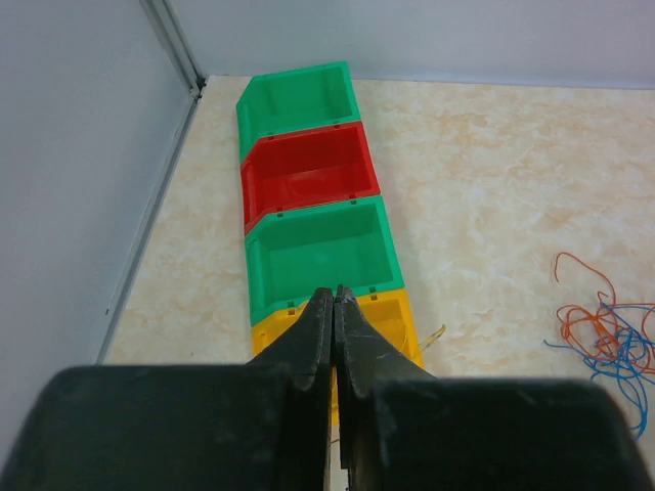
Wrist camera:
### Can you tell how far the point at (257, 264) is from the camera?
0.489 m

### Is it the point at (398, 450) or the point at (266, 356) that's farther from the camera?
the point at (266, 356)

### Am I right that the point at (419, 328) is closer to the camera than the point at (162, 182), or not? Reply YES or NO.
YES

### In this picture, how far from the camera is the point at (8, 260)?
0.414 m

